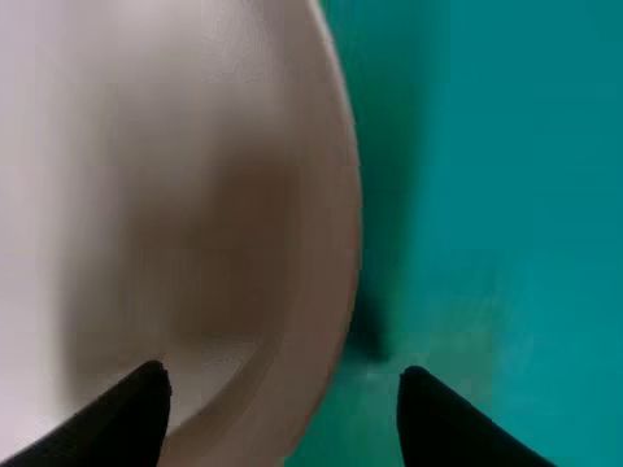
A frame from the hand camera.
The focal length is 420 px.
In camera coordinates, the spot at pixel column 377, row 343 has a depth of 0.108 m.
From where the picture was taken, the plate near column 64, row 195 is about 0.093 m away.
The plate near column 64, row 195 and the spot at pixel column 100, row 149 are 0.014 m apart.
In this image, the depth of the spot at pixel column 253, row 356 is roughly 0.103 m.
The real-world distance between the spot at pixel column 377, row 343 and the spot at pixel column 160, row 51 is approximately 0.085 m.
